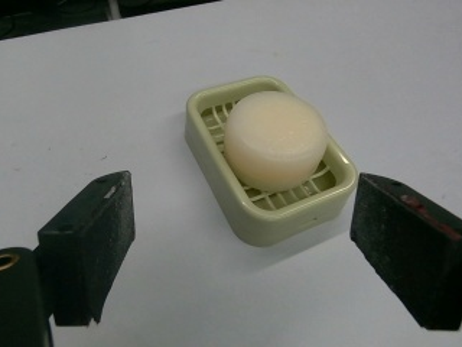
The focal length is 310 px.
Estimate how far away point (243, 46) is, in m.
0.333
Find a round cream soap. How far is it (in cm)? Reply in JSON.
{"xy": [276, 139], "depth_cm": 19.0}
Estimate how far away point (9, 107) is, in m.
0.264
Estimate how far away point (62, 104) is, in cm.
26.9
